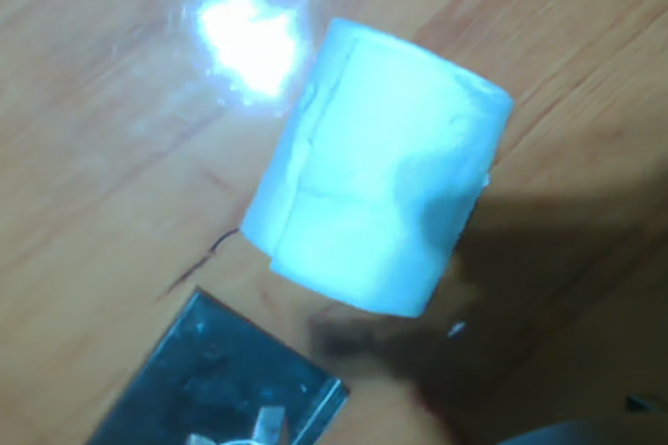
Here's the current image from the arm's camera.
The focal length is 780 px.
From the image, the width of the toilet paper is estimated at 0.089 metres.
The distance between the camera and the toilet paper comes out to 0.322 metres.
